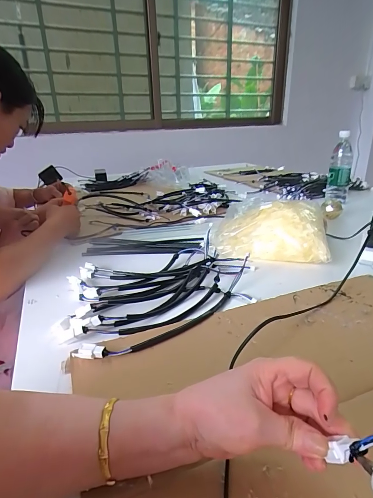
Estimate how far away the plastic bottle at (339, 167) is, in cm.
99.1
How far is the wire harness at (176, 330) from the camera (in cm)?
44.1
